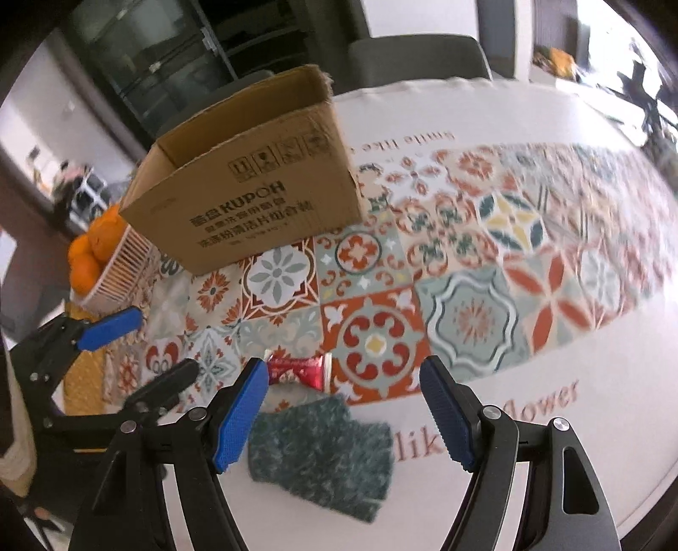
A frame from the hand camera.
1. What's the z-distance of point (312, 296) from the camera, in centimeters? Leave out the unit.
26.2
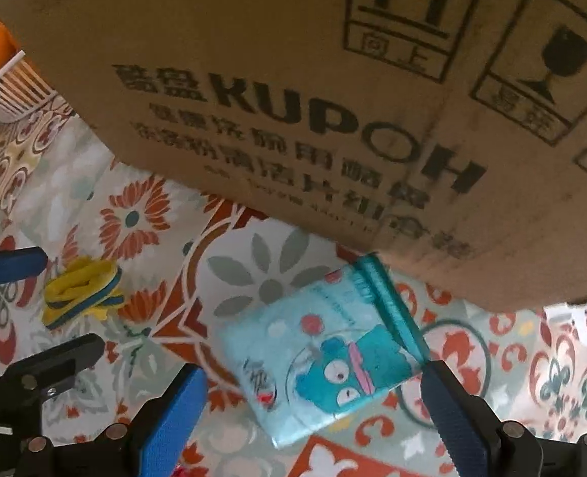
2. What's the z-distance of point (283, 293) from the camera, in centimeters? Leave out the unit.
14.3
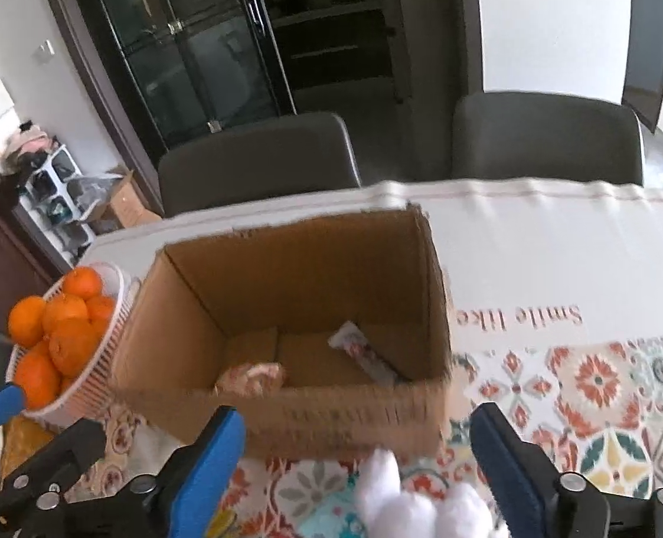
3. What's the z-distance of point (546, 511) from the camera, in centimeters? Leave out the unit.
5.7
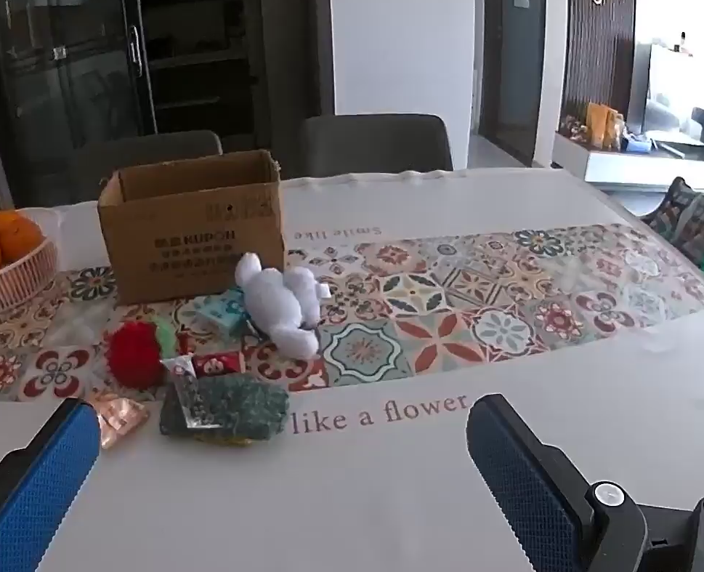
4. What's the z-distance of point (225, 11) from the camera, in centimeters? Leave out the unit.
301.2
